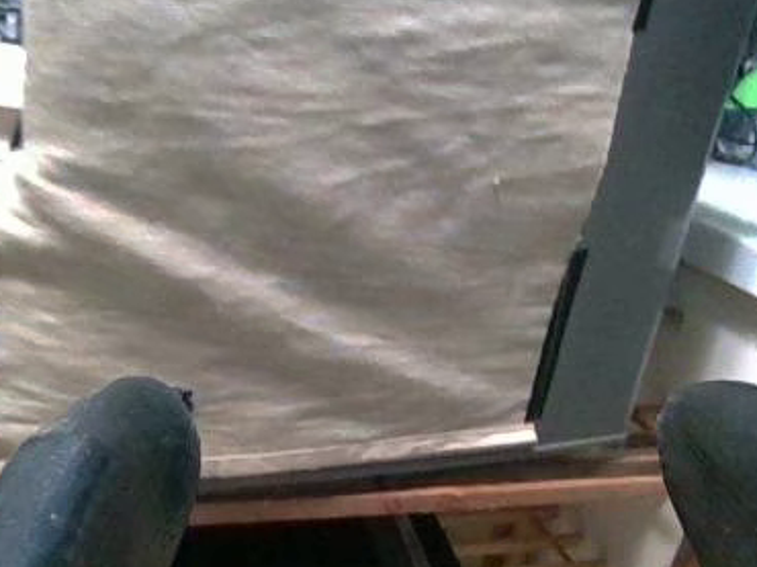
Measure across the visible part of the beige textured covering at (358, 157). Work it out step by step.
Actual span ≈ 28.4 cm
Edges: (23, 157), (604, 157)
Span in pixels = 604 - 23 = 581 px
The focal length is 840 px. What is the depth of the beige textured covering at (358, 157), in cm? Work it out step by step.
Depth = focal length × actual span / span in pixels = 840 × 28.4 / 581 = 41.1 cm
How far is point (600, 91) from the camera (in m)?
0.41
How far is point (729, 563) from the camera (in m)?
0.09
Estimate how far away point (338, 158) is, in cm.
39.6
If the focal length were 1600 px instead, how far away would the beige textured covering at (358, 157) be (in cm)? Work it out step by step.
Depth = focal length × actual span / span in pixels = 1600 × 28.4 / 581 = 78.2 cm
